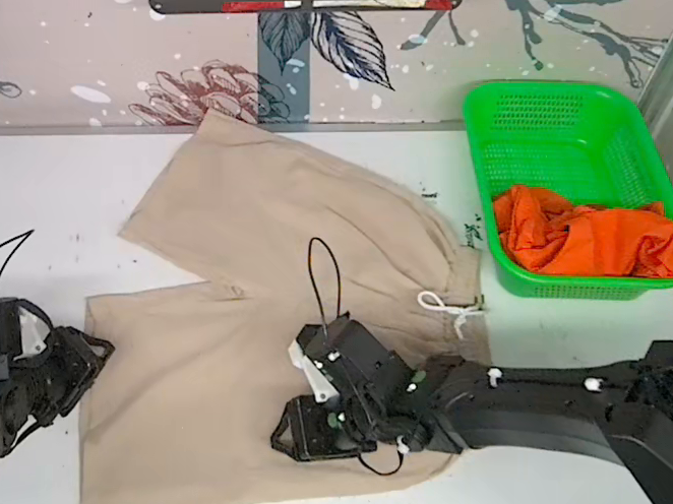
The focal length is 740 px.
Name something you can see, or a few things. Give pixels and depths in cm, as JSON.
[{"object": "orange shorts", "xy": [540, 230], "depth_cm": 96.9}, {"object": "green plastic basket", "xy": [583, 144], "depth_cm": 119.4}]
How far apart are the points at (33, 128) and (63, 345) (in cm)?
57.2
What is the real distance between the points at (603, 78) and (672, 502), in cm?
88.4
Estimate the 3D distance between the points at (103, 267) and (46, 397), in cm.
29.0
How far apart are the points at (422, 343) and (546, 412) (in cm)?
40.7
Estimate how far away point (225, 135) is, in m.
1.237
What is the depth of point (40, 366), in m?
0.790
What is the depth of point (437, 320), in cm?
98.1
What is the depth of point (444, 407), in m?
0.629
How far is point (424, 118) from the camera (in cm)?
126.9
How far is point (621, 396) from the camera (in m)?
0.507
